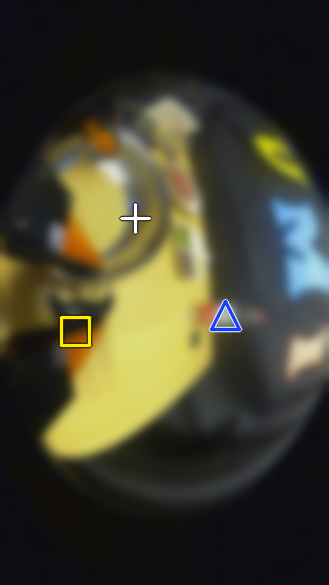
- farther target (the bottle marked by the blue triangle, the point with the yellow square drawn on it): The bottle marked by the blue triangle.
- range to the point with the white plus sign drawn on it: 23 cm.
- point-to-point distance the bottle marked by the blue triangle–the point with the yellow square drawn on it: 33 cm.
